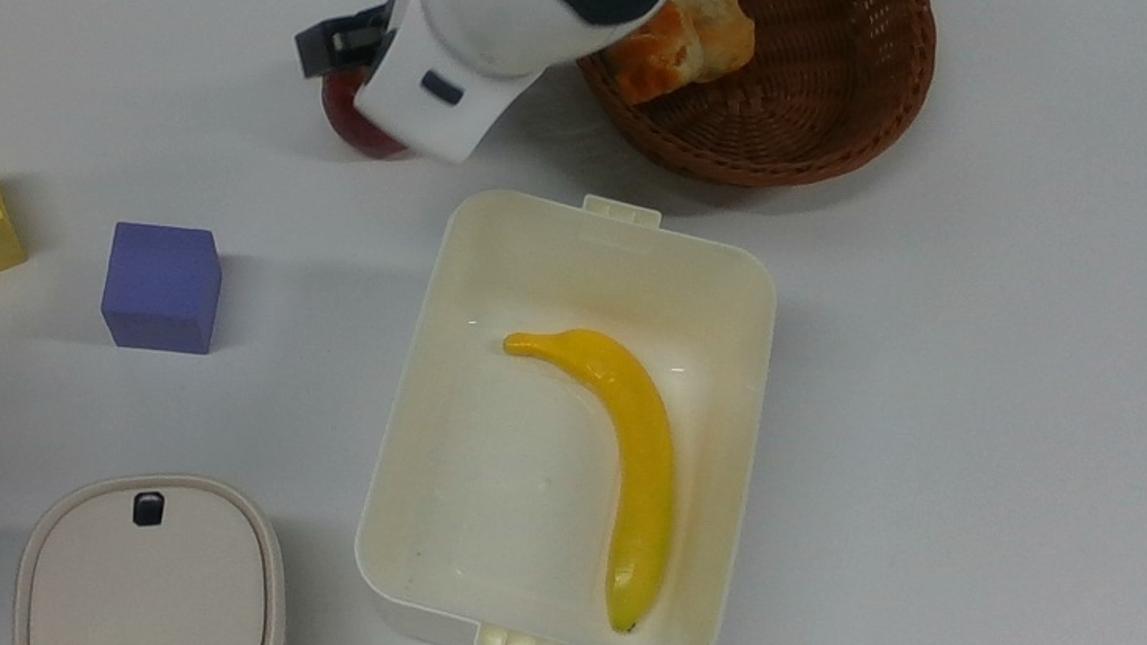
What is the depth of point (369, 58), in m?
0.817
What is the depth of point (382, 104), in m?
0.689
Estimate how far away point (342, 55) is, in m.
0.777
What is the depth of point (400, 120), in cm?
69.1
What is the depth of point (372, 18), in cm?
78.3
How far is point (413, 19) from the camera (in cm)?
67.8
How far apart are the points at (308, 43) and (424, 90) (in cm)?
15.4
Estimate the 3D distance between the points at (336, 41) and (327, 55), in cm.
1.2
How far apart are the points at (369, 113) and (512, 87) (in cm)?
7.2
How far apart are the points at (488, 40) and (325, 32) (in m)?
0.177
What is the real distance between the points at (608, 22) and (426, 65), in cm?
13.5
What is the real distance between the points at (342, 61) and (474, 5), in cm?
18.1
